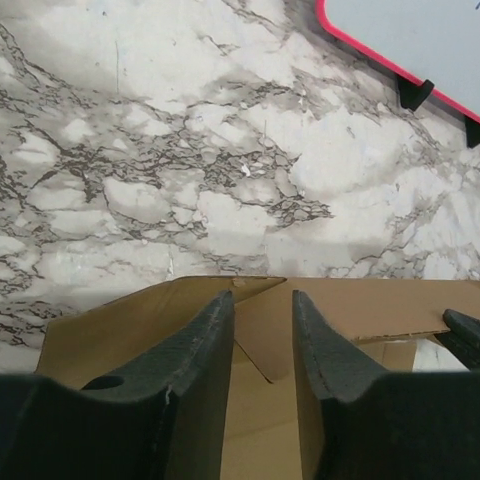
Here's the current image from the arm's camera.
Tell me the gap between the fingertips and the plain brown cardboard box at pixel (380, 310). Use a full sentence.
Measured from the fingertips, the plain brown cardboard box is 8.3cm away.

